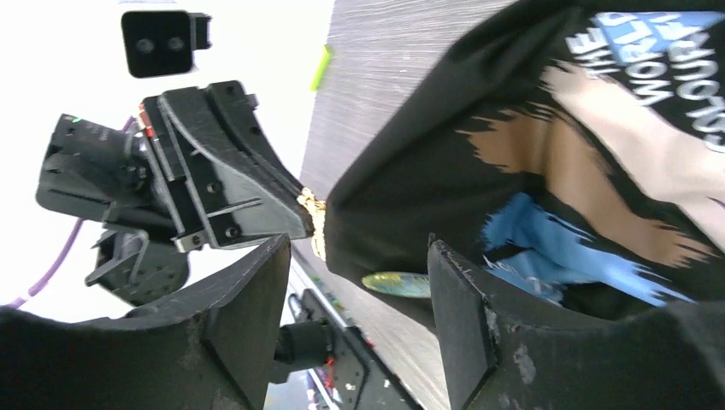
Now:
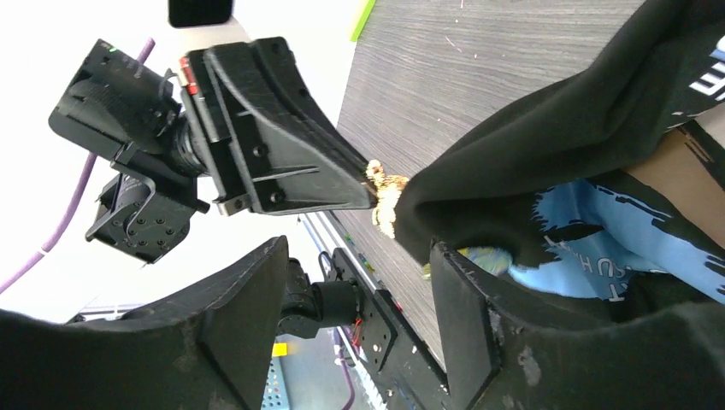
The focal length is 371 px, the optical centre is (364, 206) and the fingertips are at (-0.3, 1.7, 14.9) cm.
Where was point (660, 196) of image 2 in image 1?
[578, 215]
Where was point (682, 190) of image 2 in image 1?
[596, 207]
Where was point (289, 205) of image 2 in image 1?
[243, 239]
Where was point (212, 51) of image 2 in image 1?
[164, 96]
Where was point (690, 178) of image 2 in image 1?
[600, 195]
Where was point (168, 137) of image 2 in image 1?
[147, 190]
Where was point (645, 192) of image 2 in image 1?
[566, 211]
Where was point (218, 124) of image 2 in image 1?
[172, 163]
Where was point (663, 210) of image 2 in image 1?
[583, 228]
